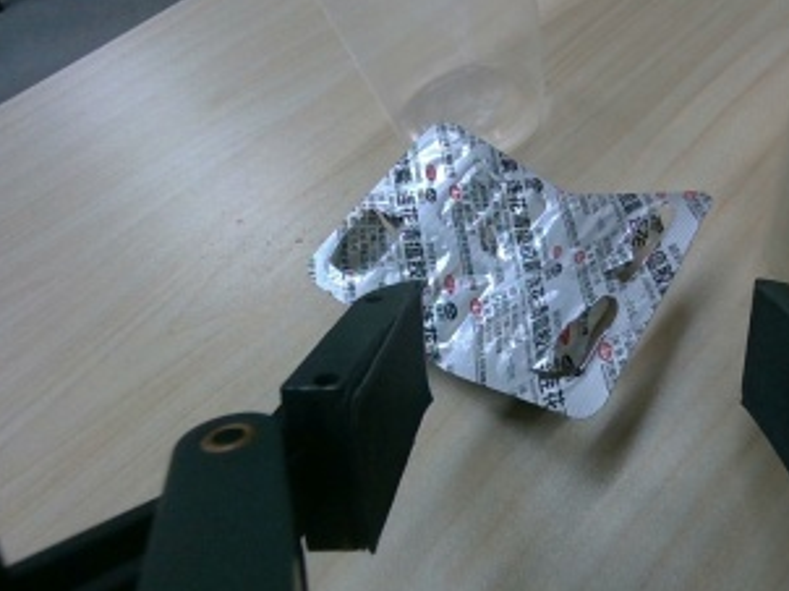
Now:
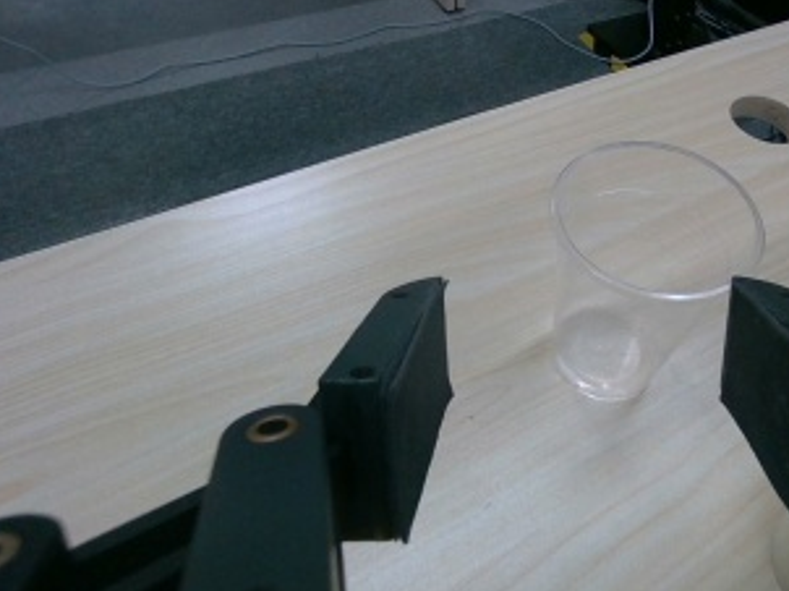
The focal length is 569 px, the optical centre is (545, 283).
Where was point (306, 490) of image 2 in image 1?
on the gripper
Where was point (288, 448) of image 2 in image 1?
on the gripper
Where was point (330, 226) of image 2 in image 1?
[110, 103]
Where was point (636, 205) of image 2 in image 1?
out of view
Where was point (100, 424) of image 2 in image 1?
out of view
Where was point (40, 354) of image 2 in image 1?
out of view
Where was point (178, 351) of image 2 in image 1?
out of view
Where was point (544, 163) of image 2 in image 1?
out of view
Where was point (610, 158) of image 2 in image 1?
out of view
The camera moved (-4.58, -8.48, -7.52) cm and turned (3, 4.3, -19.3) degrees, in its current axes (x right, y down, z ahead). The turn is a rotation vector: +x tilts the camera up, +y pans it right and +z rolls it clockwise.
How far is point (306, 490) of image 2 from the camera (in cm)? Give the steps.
Same point in image 1: it moves with the camera, so can't triangulate
Estimated depth ≈ 5.7 cm
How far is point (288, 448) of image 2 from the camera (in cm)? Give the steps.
Same point in image 1: it moves with the camera, so can't triangulate
Estimated depth ≈ 6.3 cm
